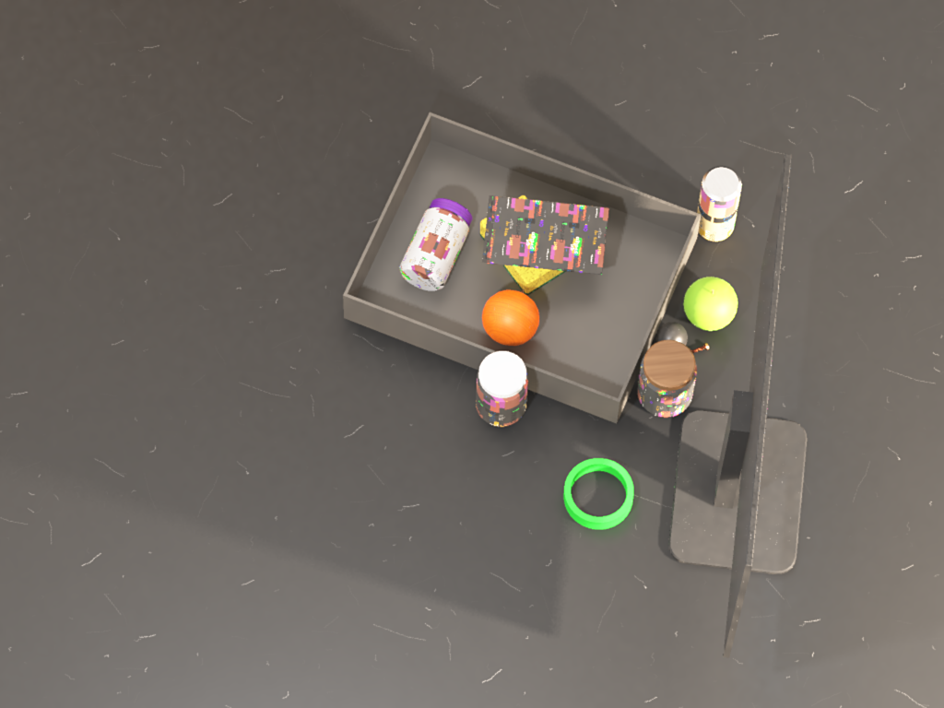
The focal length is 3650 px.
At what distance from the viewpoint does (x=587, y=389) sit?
191.14 inches

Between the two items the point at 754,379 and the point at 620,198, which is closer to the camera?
the point at 754,379

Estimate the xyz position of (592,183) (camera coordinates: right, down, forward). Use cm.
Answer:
(16.5, -23.3, 500.0)

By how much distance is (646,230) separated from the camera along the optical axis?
16.499 ft

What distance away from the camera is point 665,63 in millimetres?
5136

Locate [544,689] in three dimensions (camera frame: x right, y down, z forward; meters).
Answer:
(0.095, 0.438, 4.767)

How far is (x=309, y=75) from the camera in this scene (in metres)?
5.120

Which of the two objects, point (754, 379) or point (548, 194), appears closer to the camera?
point (754, 379)

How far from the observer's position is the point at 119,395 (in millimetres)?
4923

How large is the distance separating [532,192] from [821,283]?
1.373 ft

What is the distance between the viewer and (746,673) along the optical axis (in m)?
4.779

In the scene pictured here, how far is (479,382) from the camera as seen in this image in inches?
190.38

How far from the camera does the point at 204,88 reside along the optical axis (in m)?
5.109

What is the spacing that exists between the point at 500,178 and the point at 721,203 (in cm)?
33.3

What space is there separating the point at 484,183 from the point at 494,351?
293 mm

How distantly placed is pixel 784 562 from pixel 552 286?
0.505 meters
